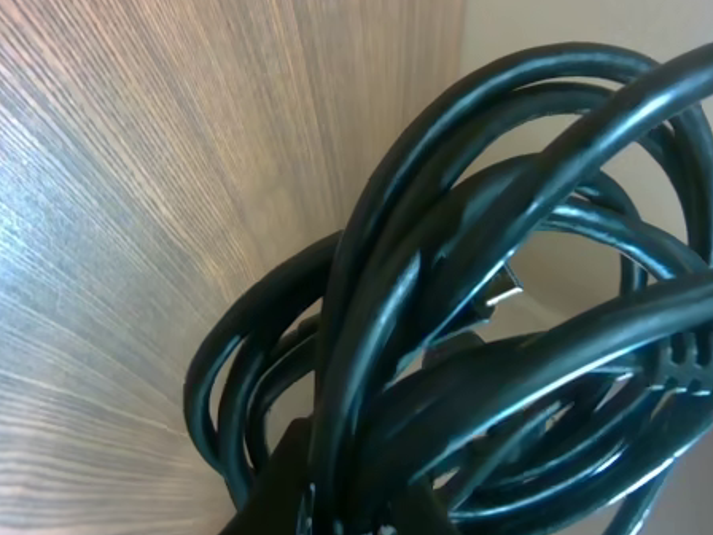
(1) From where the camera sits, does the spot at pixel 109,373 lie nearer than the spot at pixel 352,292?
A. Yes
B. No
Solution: B. No
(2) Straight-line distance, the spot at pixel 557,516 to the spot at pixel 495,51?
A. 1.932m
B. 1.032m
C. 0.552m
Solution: C. 0.552m
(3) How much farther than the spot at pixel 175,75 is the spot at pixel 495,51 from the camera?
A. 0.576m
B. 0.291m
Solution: B. 0.291m
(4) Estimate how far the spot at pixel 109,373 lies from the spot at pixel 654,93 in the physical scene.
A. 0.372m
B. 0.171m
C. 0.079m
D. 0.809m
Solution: A. 0.372m
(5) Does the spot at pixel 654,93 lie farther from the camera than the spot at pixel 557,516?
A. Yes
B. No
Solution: B. No
